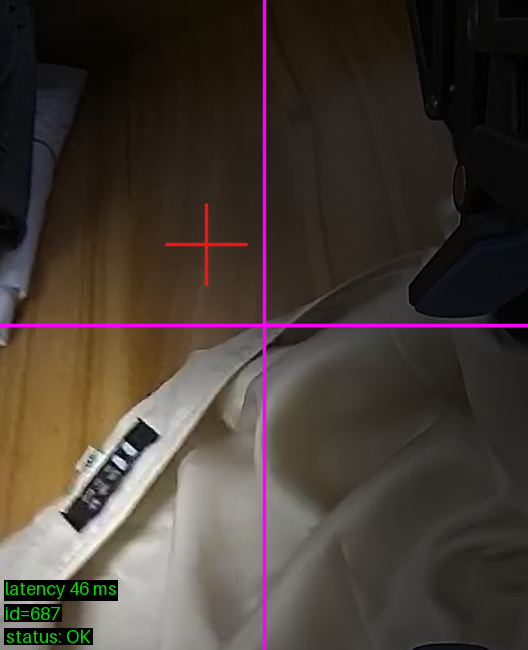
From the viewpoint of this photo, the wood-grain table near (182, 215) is 44.1 centimetres away.
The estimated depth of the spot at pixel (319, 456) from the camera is 27.8 centimetres.
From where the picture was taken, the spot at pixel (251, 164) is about 45.3 centimetres away.
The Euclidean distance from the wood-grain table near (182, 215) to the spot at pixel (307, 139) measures 8.9 centimetres.
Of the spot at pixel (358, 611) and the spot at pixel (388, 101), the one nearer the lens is the spot at pixel (358, 611).
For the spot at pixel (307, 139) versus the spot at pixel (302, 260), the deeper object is the spot at pixel (307, 139).
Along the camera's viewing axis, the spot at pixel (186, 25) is 58.9 centimetres out.
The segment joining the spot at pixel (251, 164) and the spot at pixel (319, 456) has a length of 23.0 centimetres.
